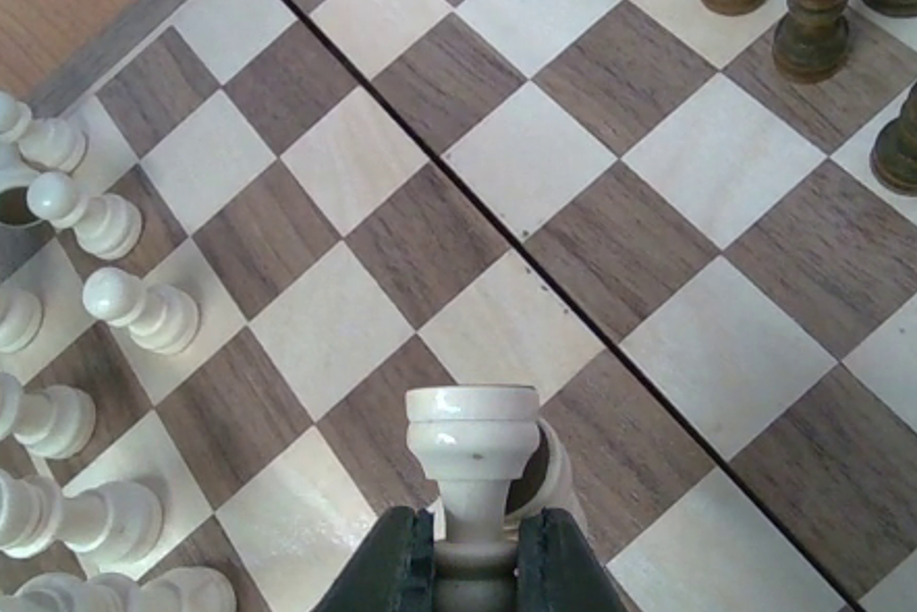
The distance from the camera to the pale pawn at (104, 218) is 20cm.
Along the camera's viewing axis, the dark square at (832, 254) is 16cm out.
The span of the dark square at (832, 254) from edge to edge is 3cm.
